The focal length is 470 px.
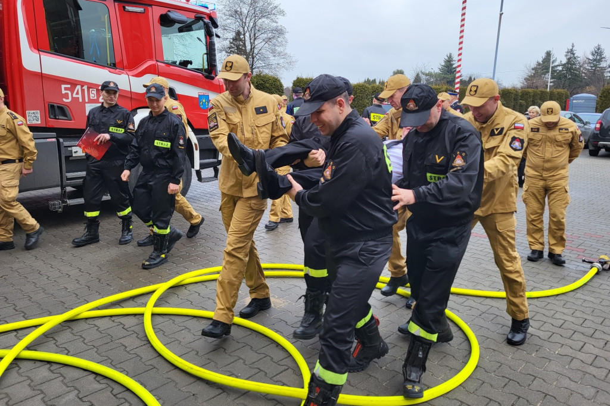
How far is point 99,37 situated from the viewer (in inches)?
289

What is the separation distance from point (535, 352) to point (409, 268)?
4.14ft

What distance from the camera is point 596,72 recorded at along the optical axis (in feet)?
207

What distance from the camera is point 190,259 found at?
5883 mm

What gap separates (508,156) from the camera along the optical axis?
141 inches

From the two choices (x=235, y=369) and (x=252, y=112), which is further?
(x=252, y=112)

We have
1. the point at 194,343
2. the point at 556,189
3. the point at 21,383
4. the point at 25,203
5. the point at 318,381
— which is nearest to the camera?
the point at 318,381

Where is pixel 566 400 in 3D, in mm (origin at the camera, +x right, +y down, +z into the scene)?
(1715, 1297, 3090)

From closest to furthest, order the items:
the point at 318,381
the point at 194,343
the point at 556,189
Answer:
the point at 318,381 < the point at 194,343 < the point at 556,189

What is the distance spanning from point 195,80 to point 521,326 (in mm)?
6748

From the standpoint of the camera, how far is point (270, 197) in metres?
3.04

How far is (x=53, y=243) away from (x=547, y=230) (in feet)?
24.4

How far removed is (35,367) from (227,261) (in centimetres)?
155

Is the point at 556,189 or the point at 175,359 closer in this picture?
the point at 175,359

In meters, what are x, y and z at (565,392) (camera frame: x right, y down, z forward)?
(1.76, 1.28, 3.18)

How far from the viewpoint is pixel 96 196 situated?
642 centimetres

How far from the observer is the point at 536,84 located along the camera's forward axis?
190 ft

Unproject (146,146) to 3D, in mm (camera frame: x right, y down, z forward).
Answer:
(-1891, -671, 5605)

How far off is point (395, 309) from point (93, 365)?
2654mm

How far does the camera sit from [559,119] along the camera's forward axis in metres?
6.12

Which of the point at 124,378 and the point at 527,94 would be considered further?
the point at 527,94

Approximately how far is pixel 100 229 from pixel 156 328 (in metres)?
3.64

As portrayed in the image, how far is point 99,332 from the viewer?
391 cm
